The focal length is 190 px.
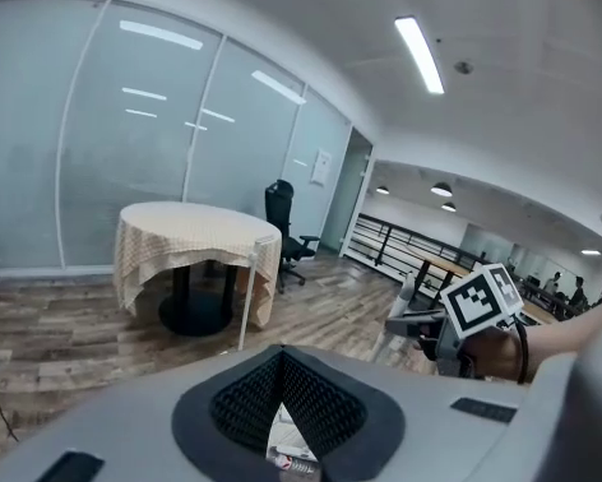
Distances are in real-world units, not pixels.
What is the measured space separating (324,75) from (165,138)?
2.128 meters

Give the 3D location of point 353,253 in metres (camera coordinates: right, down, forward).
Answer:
(1.154, 0.258, 4.160)

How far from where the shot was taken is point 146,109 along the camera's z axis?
1.070 m

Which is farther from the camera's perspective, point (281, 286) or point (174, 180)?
point (281, 286)

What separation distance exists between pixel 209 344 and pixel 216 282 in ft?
2.565

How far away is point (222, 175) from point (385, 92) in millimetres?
3457

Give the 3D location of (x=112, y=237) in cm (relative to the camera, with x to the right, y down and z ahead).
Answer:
(-158.3, -4.8, 120.2)

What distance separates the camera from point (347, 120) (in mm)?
2748

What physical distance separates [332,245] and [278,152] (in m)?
2.373

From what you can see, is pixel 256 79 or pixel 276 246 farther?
pixel 256 79

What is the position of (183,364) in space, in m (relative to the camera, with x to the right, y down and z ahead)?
(-0.648, 0.690, 0.838)

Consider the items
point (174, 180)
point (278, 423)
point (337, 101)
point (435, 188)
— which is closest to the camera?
point (278, 423)

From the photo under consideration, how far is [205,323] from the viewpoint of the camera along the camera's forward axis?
3.910 feet

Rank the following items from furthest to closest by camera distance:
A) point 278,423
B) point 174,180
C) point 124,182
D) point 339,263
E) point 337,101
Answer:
point 339,263, point 337,101, point 174,180, point 124,182, point 278,423

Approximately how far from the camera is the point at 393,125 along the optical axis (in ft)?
10.968

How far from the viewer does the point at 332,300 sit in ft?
6.960

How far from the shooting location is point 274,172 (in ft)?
7.225

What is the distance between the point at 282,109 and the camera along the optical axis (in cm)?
194.9

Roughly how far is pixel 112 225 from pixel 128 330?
3.004ft

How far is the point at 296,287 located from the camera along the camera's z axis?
217.3cm

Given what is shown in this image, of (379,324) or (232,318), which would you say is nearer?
(232,318)

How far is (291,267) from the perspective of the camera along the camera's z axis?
2504 mm

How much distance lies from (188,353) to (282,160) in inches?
83.95
